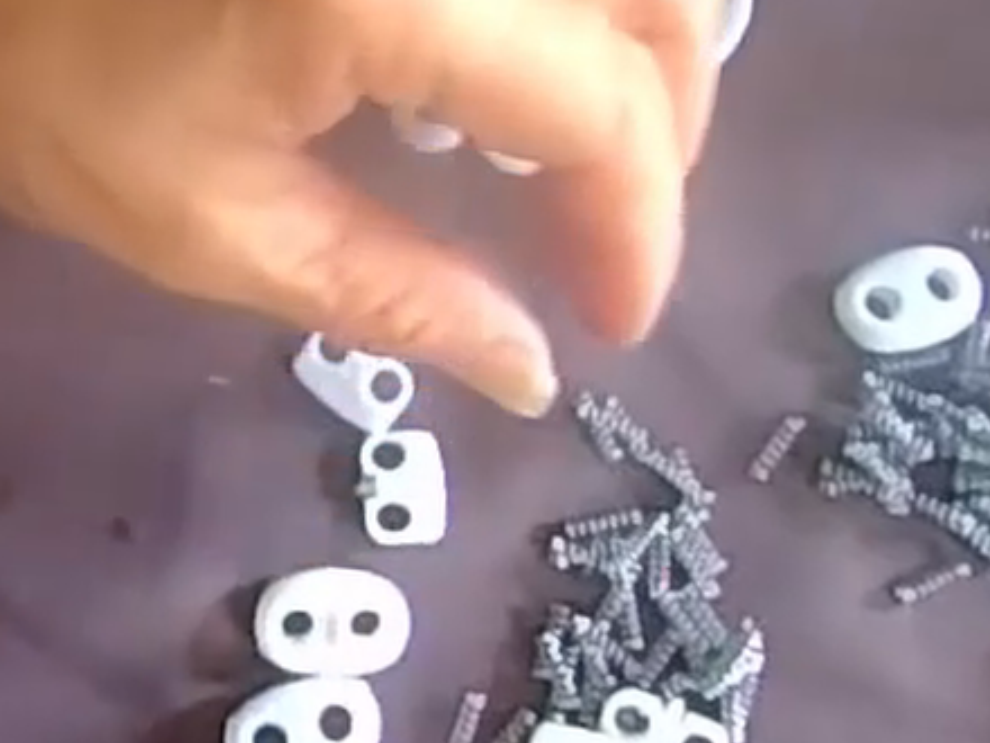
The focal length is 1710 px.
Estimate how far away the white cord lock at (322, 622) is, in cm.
25.6
